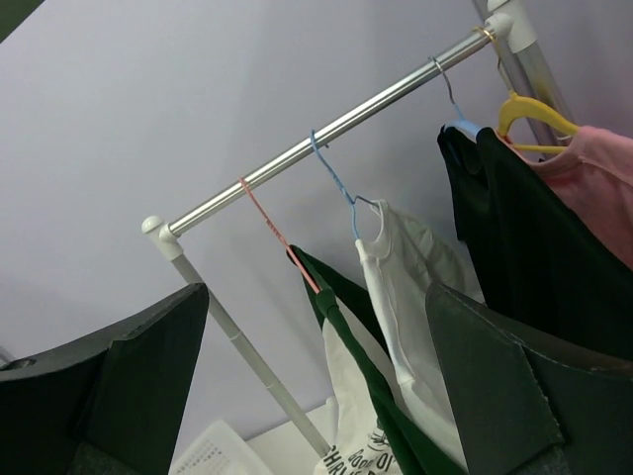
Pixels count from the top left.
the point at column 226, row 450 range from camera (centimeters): 90.0
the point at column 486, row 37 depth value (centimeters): 39.6
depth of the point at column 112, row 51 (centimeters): 61.9
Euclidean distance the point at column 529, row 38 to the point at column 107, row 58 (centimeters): 61.3
